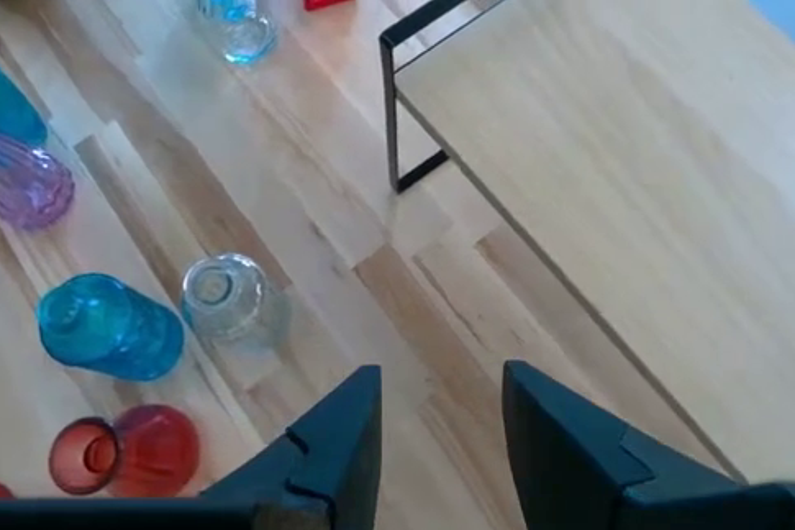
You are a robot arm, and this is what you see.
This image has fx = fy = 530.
Input: Is the blue vase at pixel <110, 333> too wide for the jaws at an opening of 100 mm?
Output: No.
Input: i want the blue vase at pixel <110, 333> where the red vase at pixel <131, 456> is. how far left/right, up/down and forward/back in camera terms?
Output: 20 mm to the right, then 75 mm down, then 12 mm back.
